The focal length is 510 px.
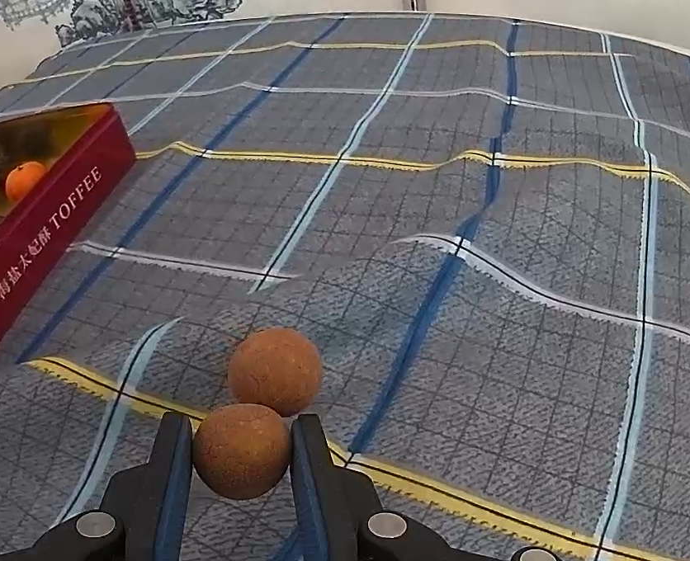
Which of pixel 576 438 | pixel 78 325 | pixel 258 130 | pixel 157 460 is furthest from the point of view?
pixel 258 130

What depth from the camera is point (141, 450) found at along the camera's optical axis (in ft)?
0.616

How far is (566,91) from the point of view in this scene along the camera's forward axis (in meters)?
0.377

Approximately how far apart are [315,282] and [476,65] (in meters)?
0.311

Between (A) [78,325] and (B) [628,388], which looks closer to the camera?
(B) [628,388]

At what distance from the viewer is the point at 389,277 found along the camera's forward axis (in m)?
0.221

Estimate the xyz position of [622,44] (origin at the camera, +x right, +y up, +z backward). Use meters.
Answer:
(0.311, 0.246, -0.444)

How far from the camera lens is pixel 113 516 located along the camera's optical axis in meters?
0.072

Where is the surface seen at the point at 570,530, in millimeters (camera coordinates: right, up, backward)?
(86, -87, -155)

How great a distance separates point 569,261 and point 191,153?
270mm

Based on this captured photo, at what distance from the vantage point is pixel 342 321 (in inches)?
8.32

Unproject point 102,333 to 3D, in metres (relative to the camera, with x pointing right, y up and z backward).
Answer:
(-0.125, -0.028, -0.241)

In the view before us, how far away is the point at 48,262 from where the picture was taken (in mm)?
282

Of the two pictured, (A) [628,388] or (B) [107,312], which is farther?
(B) [107,312]

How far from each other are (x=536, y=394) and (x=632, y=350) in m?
0.056

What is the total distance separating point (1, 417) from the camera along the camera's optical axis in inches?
7.01

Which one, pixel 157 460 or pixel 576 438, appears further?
pixel 576 438

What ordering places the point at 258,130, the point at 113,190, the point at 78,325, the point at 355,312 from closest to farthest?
1. the point at 355,312
2. the point at 78,325
3. the point at 113,190
4. the point at 258,130

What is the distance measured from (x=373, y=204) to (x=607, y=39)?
0.391 metres

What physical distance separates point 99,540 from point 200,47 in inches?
23.81

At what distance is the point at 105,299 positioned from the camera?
0.849 ft

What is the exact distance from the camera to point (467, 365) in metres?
0.209

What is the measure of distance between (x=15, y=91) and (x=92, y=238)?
52.0 cm
